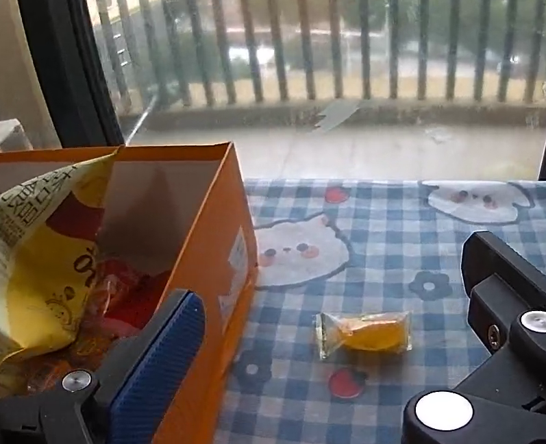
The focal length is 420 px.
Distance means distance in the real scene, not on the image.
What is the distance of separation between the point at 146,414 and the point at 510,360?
0.252ft

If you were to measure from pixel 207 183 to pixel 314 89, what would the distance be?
36.0 cm

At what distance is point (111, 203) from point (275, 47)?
0.351m

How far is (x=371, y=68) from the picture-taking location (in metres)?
0.547

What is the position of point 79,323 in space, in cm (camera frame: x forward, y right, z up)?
(23.8, -12.2, -6.3)

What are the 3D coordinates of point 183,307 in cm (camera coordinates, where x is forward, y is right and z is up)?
(11.0, -2.4, -2.3)

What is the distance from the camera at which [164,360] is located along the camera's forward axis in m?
0.098

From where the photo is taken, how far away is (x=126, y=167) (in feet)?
0.980

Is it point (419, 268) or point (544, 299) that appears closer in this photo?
point (544, 299)

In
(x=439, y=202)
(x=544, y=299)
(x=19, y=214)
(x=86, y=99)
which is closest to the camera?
(x=544, y=299)

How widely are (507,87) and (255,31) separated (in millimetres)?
370

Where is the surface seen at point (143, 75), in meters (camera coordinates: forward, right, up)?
(0.633, -0.218, 0.226)

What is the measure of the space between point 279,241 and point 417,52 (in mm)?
343

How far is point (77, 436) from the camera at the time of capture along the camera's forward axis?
6.7cm

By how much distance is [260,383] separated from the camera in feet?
0.875

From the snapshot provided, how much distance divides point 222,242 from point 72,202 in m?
0.094

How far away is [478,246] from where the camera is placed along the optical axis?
9.3 cm

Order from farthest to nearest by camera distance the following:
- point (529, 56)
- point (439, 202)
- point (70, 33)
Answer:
1. point (70, 33)
2. point (529, 56)
3. point (439, 202)

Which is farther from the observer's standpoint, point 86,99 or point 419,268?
point 86,99

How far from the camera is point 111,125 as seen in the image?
2.228 ft

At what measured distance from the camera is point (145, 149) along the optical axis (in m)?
0.286

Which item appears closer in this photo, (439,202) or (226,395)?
(226,395)

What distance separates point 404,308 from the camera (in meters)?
0.289
